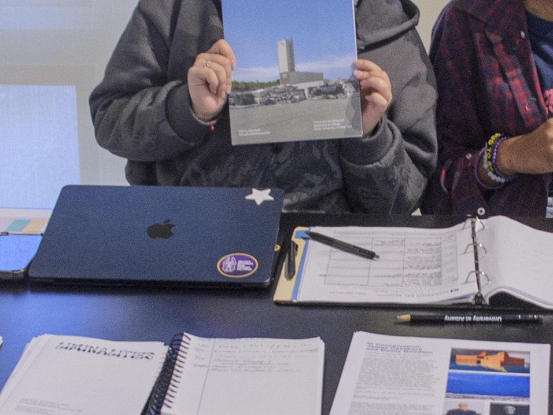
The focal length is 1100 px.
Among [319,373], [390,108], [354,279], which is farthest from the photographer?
[390,108]

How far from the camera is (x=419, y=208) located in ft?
8.10

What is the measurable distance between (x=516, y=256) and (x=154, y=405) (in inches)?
23.9

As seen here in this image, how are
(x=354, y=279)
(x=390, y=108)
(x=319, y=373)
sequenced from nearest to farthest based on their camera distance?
(x=319, y=373) → (x=354, y=279) → (x=390, y=108)

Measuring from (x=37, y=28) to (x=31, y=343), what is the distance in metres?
2.07

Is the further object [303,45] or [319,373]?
[303,45]

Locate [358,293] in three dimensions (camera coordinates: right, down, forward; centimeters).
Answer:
(12, 13, 164)

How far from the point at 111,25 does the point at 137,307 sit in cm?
190

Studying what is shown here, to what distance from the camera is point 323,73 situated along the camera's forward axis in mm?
1890

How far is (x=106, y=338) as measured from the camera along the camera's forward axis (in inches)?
61.2

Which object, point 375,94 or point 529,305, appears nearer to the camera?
point 529,305

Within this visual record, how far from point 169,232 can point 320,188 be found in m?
0.46

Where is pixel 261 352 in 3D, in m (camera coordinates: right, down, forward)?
(-0.02, 0.19, 1.47)

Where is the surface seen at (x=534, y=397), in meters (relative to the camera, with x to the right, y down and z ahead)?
(0.32, 0.23, 1.34)

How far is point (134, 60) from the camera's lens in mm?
2136

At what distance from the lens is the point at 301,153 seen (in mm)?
2126

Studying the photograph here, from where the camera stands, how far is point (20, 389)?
1.41 meters

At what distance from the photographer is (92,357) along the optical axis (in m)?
1.49

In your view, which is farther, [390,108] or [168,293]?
[390,108]

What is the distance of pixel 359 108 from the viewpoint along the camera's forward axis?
1.93 meters

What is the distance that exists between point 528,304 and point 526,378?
217 mm

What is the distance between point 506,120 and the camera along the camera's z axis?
218 cm

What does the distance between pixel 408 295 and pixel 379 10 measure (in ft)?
2.52
